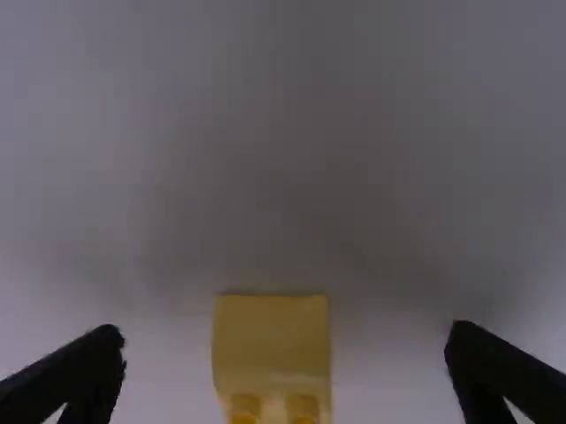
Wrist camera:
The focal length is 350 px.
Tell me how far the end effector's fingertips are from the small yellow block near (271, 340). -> 0.4 centimetres
